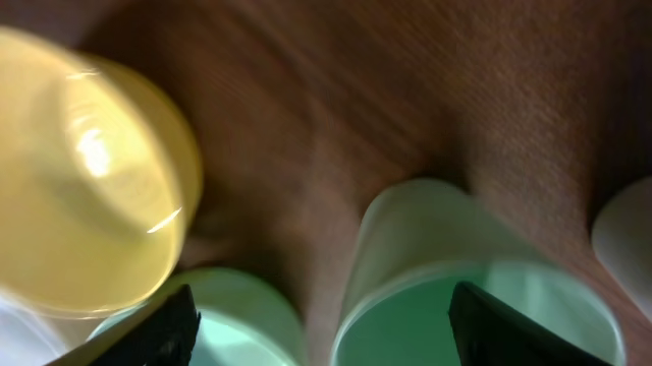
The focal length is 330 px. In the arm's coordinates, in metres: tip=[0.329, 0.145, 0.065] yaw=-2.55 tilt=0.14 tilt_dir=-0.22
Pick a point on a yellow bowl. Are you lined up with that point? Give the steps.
Yellow bowl: at (100, 176)
Where the gripper would land: (340, 196)
Error right in the picture ≈ -0.128 m
Error up in the picture ≈ 0.007 m
Picture right, in the arm's axes = (cos(yaw), sin(yaw)) = (cos(-2.55), sin(-2.55)) = (-0.830, -0.558)
Picture up, in the arm's axes = (-sin(yaw), cos(yaw)) = (0.558, -0.830)
Move = error right * picture right + error up * picture up = -0.128 * (-0.830, -0.558) + 0.007 * (0.558, -0.830) = (0.110, 0.066) m
Goal = tip + move = (0.329, 0.145) + (0.110, 0.066) = (0.439, 0.211) m
Length of the move = sqrt(0.110^2 + 0.066^2) = 0.128 m
Lined up (within 0.02 m)? 0.128 >= 0.02, so no
